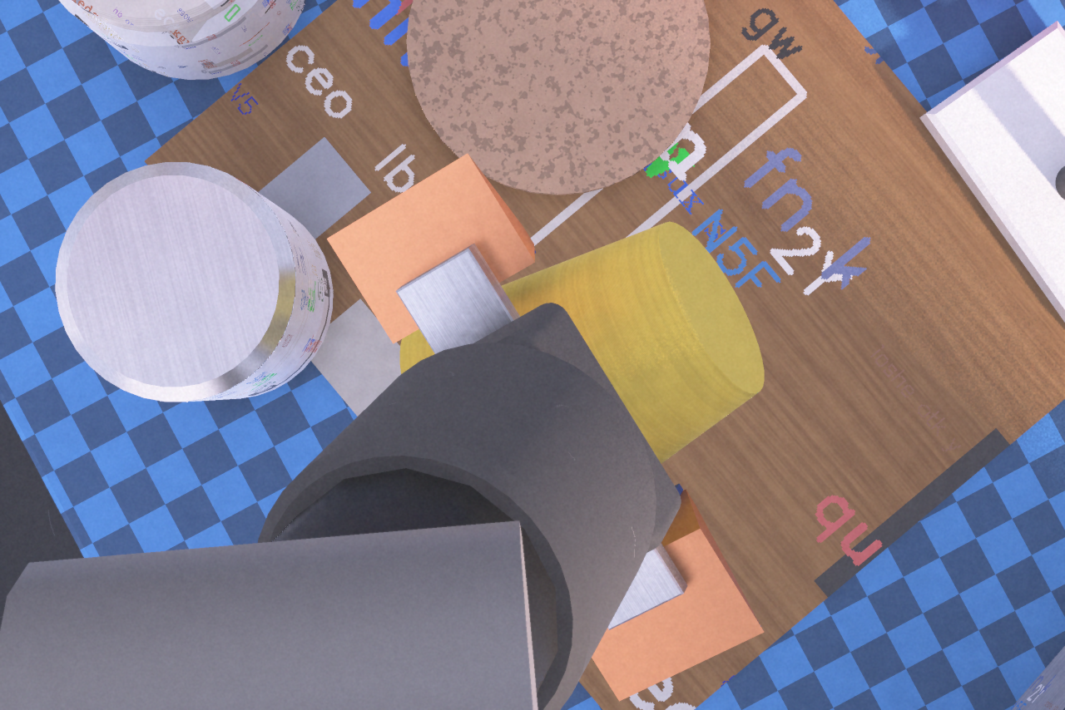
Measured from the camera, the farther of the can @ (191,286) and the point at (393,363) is the point at (393,363).
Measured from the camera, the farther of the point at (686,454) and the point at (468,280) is the point at (686,454).
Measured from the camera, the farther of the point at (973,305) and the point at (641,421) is the point at (973,305).
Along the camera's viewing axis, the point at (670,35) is 71.4 centimeters out.
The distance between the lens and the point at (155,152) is 71.7 centimeters.
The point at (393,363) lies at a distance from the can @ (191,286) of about 13.2 centimeters.
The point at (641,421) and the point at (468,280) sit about 6.7 centimeters from each other.
